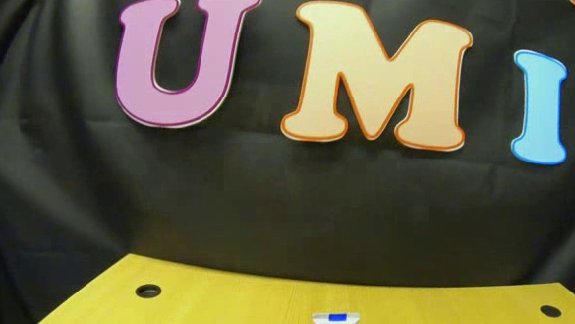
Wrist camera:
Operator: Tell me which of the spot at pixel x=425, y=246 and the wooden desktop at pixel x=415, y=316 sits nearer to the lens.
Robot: the wooden desktop at pixel x=415, y=316
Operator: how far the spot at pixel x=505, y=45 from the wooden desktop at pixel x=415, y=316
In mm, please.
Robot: 678 millimetres
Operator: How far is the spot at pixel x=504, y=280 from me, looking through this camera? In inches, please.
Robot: 23.2 inches
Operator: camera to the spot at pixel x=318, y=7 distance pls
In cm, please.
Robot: 54.0 centimetres
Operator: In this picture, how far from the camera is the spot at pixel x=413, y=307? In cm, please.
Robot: 52.2 centimetres
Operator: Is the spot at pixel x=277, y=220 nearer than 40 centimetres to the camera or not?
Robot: no
